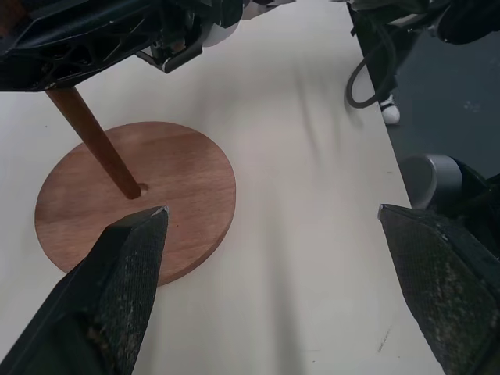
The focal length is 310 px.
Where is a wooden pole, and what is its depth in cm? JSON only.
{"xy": [66, 99], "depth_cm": 12.3}
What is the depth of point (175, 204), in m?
0.227
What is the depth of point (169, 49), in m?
0.149
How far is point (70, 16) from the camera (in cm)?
9.2
